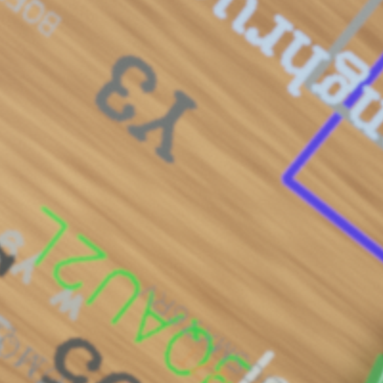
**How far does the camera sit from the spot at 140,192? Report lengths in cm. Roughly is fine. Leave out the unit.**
21

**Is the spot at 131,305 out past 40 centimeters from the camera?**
No

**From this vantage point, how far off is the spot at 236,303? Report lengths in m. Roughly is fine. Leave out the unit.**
0.21

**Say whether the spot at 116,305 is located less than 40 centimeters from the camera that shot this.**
Yes

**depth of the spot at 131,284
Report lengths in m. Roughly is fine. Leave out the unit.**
0.21

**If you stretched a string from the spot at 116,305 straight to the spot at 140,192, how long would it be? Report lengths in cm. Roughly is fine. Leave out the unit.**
3

